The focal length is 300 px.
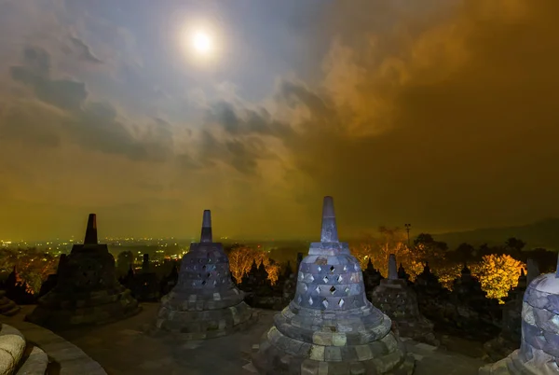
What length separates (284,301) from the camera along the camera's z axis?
66.0 feet

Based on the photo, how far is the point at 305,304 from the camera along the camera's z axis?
25.4 feet

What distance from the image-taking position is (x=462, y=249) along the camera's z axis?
64.0m

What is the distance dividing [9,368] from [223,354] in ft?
18.9

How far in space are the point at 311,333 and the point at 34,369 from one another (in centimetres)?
521

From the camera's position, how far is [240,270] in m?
59.5

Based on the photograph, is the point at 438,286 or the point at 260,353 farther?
the point at 438,286

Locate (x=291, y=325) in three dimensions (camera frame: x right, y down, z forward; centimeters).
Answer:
(29, 345, 759)

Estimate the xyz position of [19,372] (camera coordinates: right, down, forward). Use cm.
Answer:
(-388, 276, 451)

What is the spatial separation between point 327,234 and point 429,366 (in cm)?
422

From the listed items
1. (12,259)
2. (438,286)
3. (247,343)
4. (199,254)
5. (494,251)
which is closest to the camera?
(247,343)

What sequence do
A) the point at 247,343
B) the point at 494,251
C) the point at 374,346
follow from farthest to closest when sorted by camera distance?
the point at 494,251 → the point at 247,343 → the point at 374,346

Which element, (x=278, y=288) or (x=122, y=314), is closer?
(x=122, y=314)

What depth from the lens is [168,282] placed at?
23375 millimetres

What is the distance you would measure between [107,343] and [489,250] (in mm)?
72162

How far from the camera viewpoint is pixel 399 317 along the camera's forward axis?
16047 millimetres

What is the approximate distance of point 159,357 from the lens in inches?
349

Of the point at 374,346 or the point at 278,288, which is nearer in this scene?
the point at 374,346

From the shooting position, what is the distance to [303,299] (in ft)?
25.6

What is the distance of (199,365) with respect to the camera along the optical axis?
8.25m

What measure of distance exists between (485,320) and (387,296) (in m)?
7.32

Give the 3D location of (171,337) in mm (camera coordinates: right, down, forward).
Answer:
(-3789, 5265, 10641)

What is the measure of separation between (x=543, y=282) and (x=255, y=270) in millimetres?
23878
